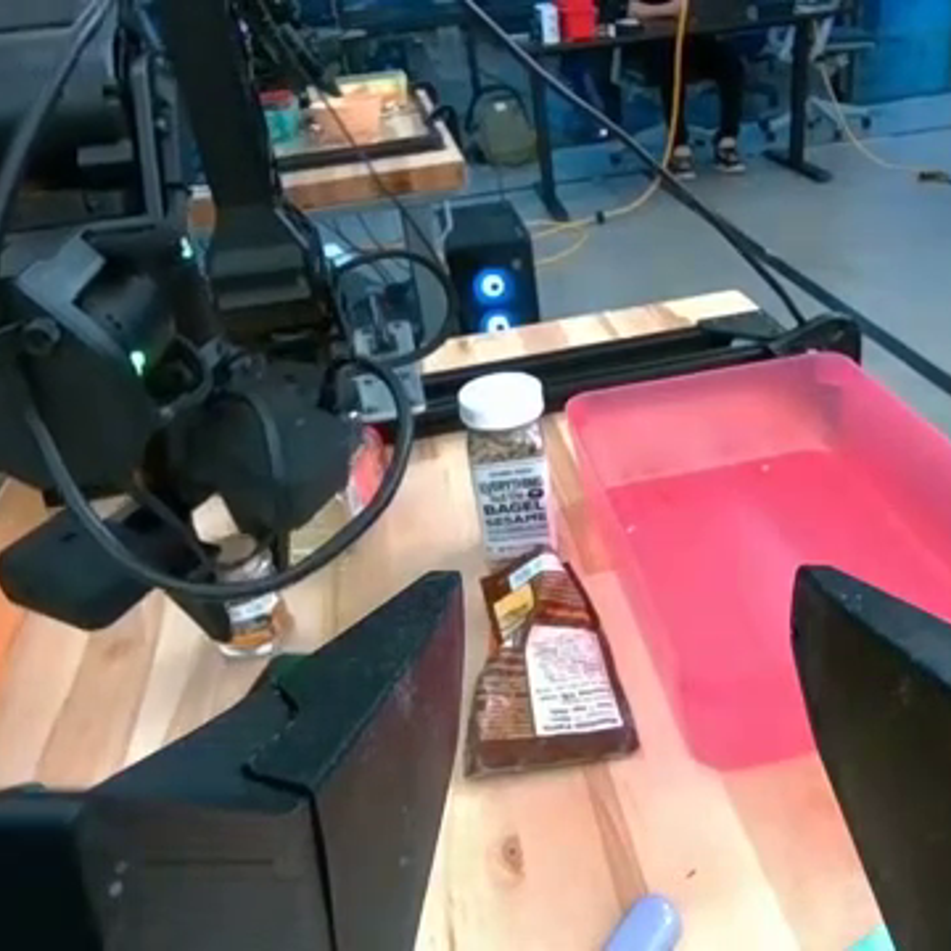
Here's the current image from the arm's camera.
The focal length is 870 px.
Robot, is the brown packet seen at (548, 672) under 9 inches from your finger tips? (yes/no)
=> no
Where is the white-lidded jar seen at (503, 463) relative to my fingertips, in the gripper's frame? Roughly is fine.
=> In the gripper's own frame, the offset from the fingertips to the white-lidded jar seen at (503, 463) is 2 inches to the left, 4 inches down and 14 inches forward.
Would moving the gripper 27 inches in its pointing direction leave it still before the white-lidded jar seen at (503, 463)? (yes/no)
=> no
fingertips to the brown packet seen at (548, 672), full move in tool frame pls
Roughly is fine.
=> Using the gripper's own axes, the move from the fingertips to the brown packet seen at (548, 672) is 1 inch to the left, 7 inches down and 11 inches forward.
